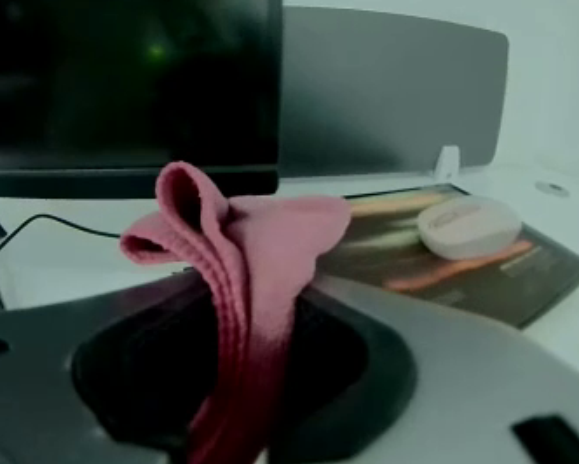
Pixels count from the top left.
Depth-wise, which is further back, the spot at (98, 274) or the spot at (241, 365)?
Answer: The spot at (98, 274).
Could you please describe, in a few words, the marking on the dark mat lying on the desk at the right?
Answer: Blurry orange and pale streaks
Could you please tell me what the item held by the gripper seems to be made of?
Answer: It seems to be made of soft fabric, like a towel.
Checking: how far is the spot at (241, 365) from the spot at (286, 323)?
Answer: About 2.2 centimetres.
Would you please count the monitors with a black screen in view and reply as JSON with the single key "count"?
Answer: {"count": 1}
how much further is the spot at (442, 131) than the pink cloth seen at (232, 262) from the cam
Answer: About 34.4 centimetres.
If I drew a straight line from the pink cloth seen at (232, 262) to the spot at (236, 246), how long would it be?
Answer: About 0.6 centimetres.
